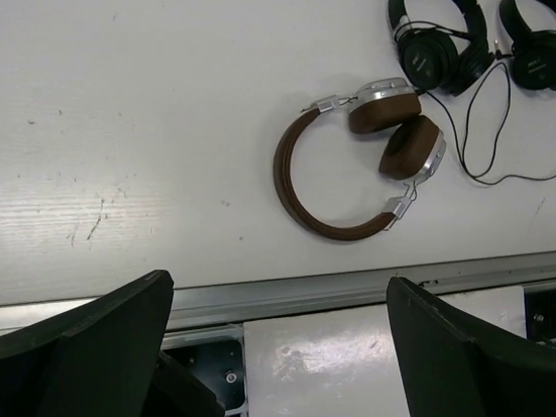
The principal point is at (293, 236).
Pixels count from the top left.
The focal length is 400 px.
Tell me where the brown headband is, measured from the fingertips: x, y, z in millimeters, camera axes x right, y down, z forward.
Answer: 88, -24, 296
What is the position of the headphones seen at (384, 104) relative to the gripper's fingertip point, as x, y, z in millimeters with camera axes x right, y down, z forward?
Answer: 103, -157, 270
